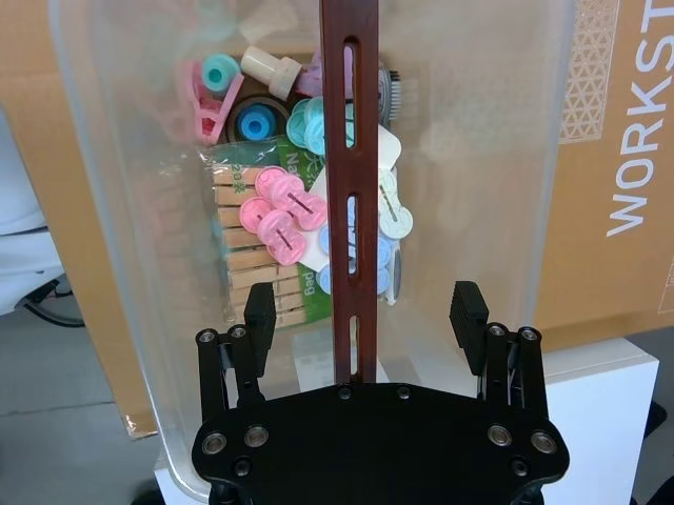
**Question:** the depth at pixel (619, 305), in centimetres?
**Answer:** 42.6 centimetres

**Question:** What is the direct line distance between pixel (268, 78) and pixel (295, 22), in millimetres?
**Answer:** 43 millimetres

